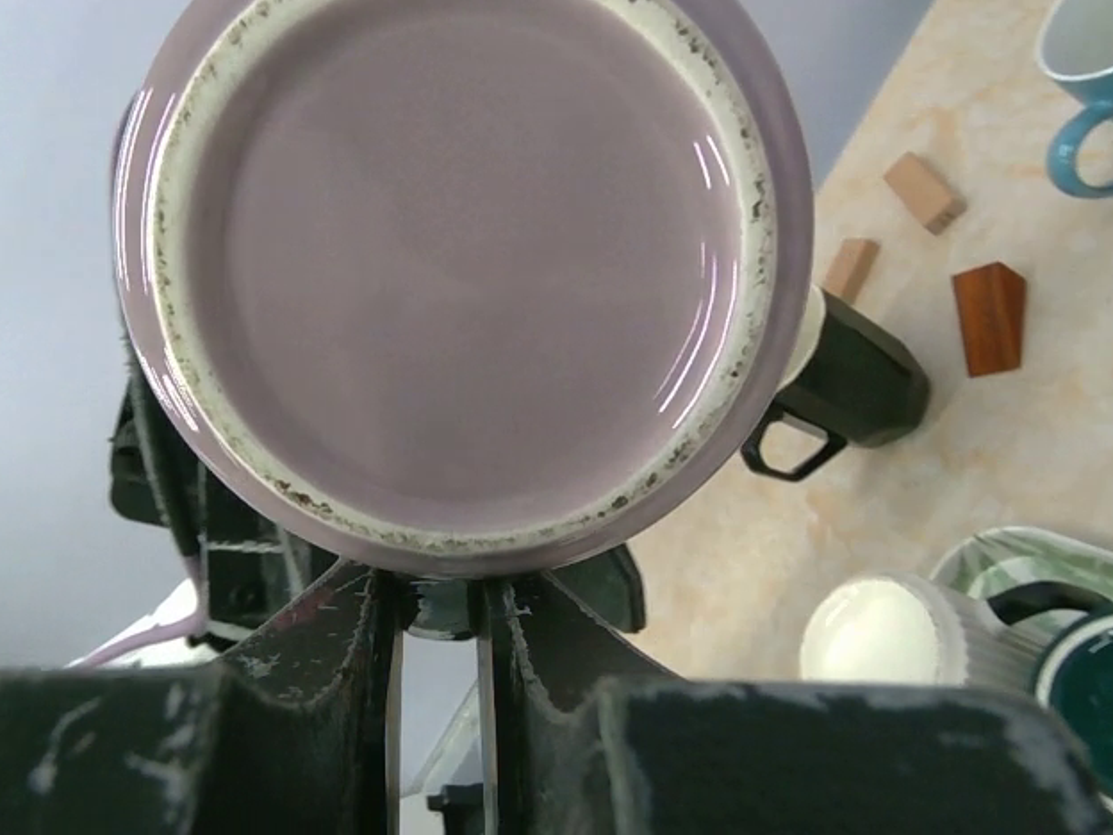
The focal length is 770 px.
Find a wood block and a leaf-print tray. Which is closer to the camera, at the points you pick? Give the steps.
Wood block: at (990, 286), depth ≈ 45.1 cm
Leaf-print tray: at (1006, 557), depth ≈ 39.5 cm
Comparison: 39.5 < 45.1
Closer to the camera: leaf-print tray
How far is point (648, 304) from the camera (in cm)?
9.0
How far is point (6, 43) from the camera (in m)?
0.554
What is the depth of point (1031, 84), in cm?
50.6
